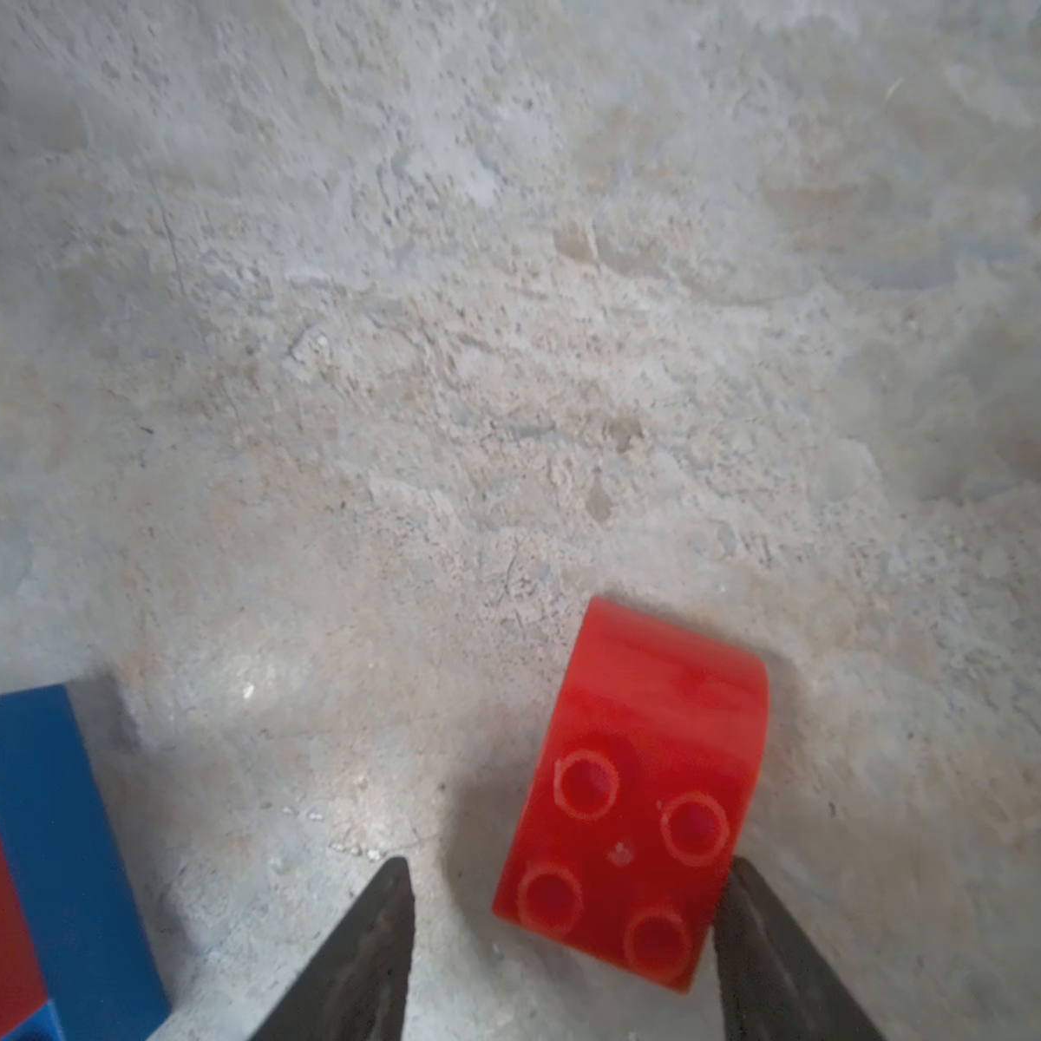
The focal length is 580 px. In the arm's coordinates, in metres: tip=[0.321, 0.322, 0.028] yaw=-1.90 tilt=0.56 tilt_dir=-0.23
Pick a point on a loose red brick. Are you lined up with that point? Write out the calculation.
Loose red brick: at (636, 794)
Spot straight below the gripper: (568, 883)
Gap right in the image ≈ 0.010 m
Gap up in the image ≈ 0.016 m
Image right, in the arm's axes = (cos(yaw), sin(yaw)) = (cos(-1.90), sin(-1.90)) = (-0.323, -0.946)
Image up, in the arm's axes = (-sin(yaw), cos(yaw)) = (0.946, -0.323)
Move = gap right · image right + gap up · image up = 0.010 · (-0.323, -0.946) + 0.016 · (0.946, -0.323) = (0.012, -0.015) m
New position = tip + move = (0.321, 0.322) + (0.012, -0.015) = (0.333, 0.307) m
Distance to move = √(0.012² + (-0.015)²) = 0.019 m
Lined up (within 0.02 m)? 0.019 < 0.02, so yes
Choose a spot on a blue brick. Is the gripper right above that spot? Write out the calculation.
Blue brick: at (27, 794)
Spot straight below the gripper: (568, 883)
Gap right in the image ≈ -0.095 m
Gap up in the image ≈ 0.011 m
Image right, in the arm's axes = (cos(yaw), sin(yaw)) = (cos(-1.90), sin(-1.90)) = (-0.323, -0.946)
Image up, in the arm's axes = (-sin(yaw), cos(yaw)) = (0.946, -0.323)
Move = gap right · image right + gap up · image up = -0.095 · (-0.323, -0.946) + 0.011 · (0.946, -0.323) = (0.041, 0.086) m
New position = tip + move = (0.321, 0.322) + (0.041, 0.086) = (0.362, 0.408) m
Distance to move = √(0.041² + 0.086²) = 0.095 m
Lined up (within 0.02 m)? 0.095 ≥ 0.02, so no
